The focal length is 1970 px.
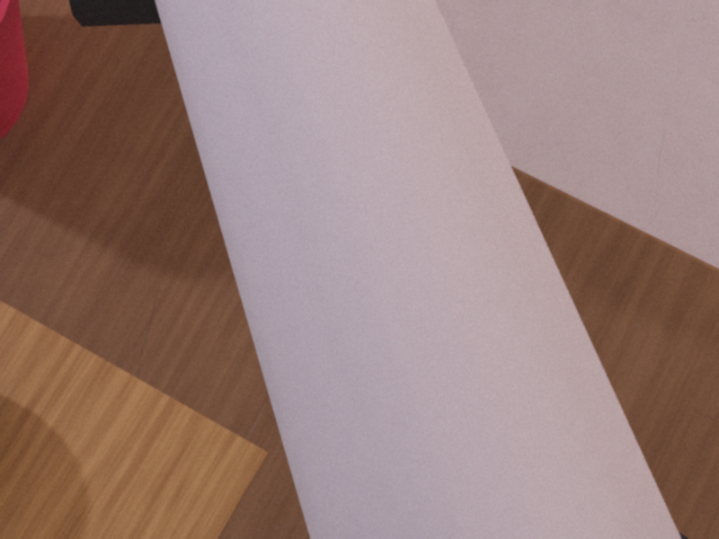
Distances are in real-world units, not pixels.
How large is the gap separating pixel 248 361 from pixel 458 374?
1.185 feet

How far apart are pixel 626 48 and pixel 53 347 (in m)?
1.01

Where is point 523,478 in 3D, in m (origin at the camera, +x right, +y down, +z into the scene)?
(0.035, 0.044, 0.416)

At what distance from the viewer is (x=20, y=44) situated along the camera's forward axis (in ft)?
2.52

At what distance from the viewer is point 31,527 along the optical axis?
0.78 metres

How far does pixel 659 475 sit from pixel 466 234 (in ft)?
1.10

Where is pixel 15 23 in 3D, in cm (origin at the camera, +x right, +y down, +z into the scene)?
(-13.0, -9.3, 74.1)

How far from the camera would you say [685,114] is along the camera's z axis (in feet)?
5.55

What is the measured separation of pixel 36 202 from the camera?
0.81 metres

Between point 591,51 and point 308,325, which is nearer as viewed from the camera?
point 308,325

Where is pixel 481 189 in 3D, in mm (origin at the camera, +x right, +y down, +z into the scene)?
(30, -20, 487)

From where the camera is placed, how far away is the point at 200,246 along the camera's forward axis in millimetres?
805

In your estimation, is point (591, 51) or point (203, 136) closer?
point (203, 136)

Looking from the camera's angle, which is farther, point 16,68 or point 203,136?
point 16,68

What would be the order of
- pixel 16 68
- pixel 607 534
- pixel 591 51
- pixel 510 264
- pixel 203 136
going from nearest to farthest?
pixel 607 534
pixel 510 264
pixel 203 136
pixel 16 68
pixel 591 51

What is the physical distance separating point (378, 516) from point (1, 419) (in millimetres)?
391

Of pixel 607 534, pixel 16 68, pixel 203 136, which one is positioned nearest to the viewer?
pixel 607 534

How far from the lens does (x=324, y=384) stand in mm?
455

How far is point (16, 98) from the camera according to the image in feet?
2.62

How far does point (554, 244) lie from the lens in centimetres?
80.5

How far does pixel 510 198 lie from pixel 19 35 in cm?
32.2

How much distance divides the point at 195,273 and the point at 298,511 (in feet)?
0.35

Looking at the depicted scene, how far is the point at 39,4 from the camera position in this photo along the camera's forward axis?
32.83 inches
